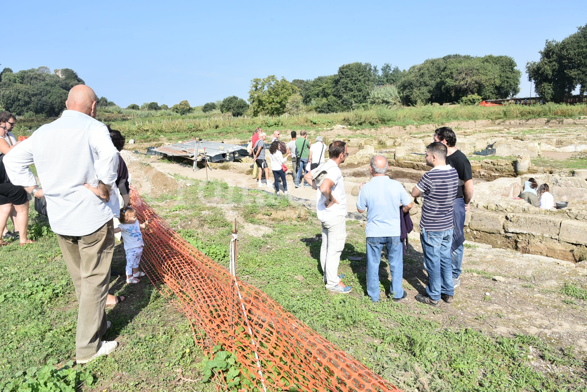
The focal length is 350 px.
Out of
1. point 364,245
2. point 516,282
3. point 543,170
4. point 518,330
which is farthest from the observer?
point 543,170

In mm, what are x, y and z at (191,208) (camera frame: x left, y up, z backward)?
(2234, -269, -7646)

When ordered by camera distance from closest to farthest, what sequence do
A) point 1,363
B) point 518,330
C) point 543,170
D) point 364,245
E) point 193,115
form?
point 1,363, point 518,330, point 364,245, point 543,170, point 193,115

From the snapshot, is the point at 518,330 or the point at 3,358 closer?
the point at 3,358

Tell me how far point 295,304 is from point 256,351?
1.20 m

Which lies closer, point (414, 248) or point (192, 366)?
point (192, 366)

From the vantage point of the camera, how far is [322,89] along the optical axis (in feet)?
234

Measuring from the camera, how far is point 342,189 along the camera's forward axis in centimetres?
396

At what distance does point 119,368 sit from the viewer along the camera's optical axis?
111 inches

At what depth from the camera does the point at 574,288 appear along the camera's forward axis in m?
4.21

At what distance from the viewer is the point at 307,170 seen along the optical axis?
10.0 metres

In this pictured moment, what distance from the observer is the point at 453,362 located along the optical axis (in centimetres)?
295

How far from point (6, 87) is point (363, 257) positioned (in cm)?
8625

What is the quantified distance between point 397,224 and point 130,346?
9.27 feet

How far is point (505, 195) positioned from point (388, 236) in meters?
7.82

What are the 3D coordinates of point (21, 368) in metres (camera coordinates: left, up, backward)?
(2.16, -1.37, -2.79)

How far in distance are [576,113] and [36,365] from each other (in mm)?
41127

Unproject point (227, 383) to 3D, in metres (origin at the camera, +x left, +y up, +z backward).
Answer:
(0.50, -1.41, -2.64)

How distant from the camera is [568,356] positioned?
3021 millimetres

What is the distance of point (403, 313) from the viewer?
376 centimetres

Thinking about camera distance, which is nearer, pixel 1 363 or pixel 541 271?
pixel 1 363

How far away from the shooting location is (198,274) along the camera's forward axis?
152 inches

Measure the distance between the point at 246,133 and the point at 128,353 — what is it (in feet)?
91.6
